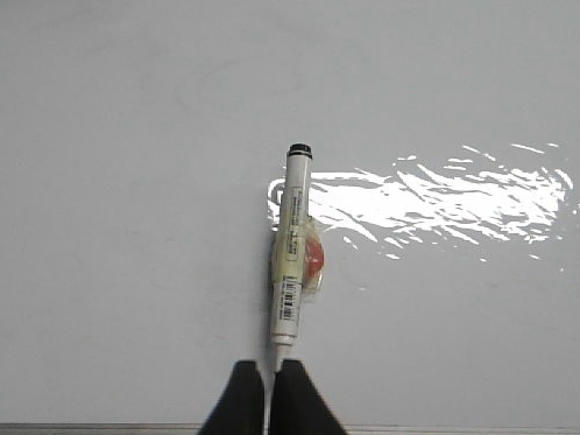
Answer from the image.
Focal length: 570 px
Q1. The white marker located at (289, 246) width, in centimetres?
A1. 1.7 cm

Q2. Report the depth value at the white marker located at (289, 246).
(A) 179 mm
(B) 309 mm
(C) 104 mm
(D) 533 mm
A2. (B)

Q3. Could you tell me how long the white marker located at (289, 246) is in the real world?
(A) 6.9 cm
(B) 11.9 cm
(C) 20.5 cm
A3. (B)

